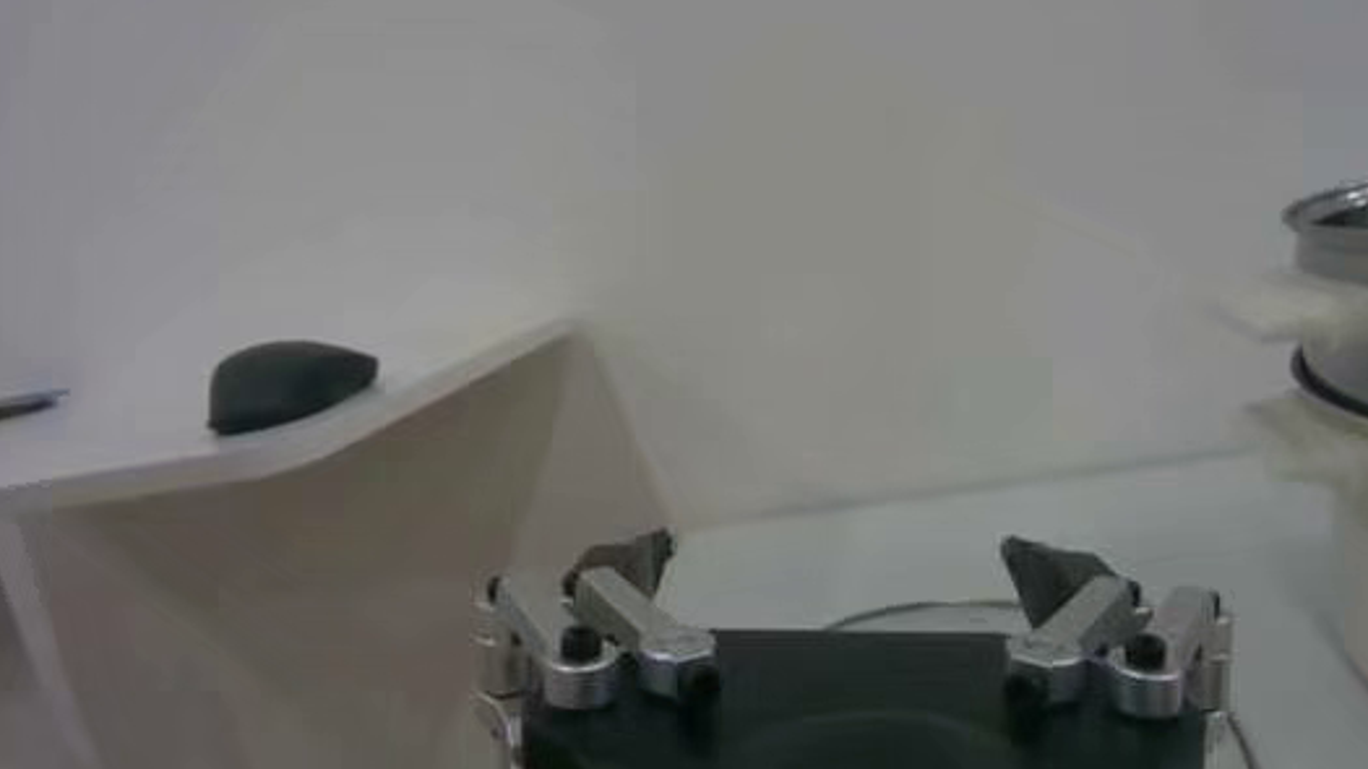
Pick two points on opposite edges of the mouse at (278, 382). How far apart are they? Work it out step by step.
Physical size ≈ 9.7 cm
Opposite edges: (208, 398), (376, 361)
Size in pixels = √((376 − 208)² + (398 − 361)²) = 172 px
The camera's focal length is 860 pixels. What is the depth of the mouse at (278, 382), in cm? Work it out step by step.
Distance from the camera = focal length × physical size / size in pixels = 860 × 9.7 / 172 = 48.5 cm
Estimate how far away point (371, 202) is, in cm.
74.7
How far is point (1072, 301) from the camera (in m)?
0.672
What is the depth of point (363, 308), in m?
0.774
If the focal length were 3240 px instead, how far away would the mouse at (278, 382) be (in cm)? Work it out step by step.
Distance from the camera = focal length × physical size / size in pixels = 3240 × 9.7 / 172 = 182.7 cm
